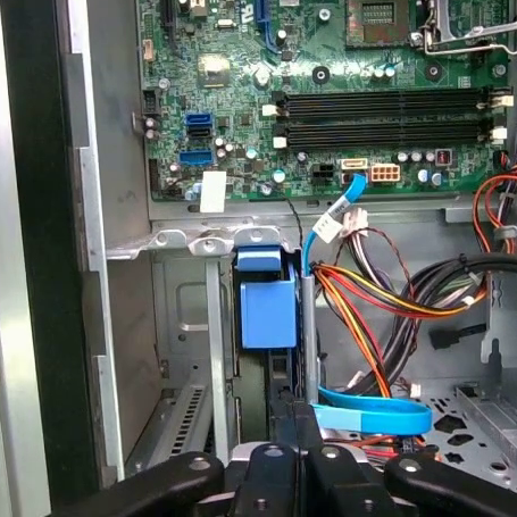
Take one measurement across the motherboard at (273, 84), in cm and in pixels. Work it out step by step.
Real size ≈ 24.6 cm
Endpoints: (142, 86), (507, 81)
Apparent size = √((507 - 142)² + (86 - 81)²) = 365 px
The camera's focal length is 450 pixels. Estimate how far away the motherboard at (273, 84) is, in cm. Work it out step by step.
Depth = focal length × real size / apparent size = 450 × 24.6 / 365 = 30.3 cm
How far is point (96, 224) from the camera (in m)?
0.16
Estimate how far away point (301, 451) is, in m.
0.12
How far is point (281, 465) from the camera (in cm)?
10.7
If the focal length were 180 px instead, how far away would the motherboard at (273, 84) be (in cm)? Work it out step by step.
Depth = focal length × real size / apparent size = 180 × 24.6 / 365 = 12.1 cm
